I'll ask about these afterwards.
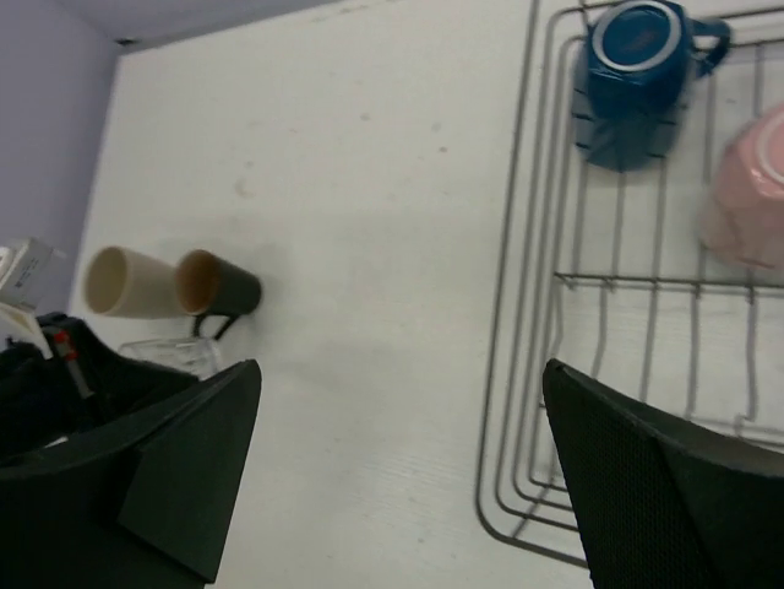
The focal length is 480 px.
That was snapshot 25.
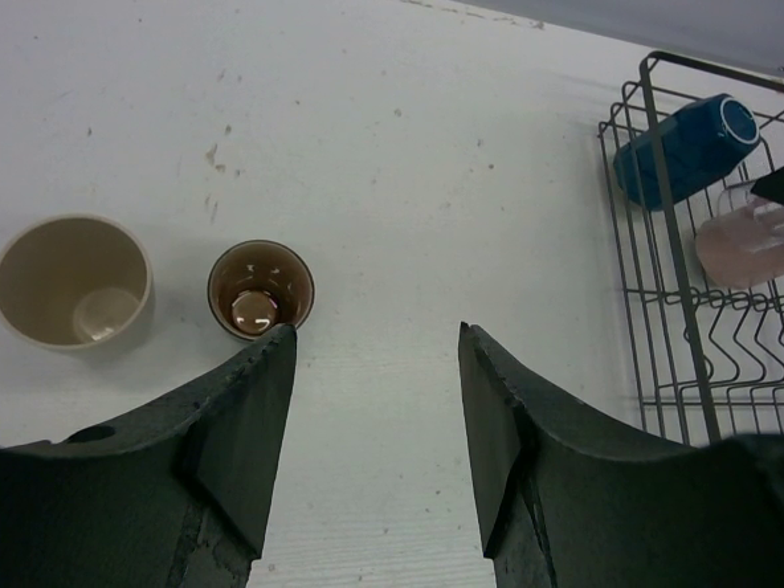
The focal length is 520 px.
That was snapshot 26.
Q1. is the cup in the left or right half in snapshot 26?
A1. left

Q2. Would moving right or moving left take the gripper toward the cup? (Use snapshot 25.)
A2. right

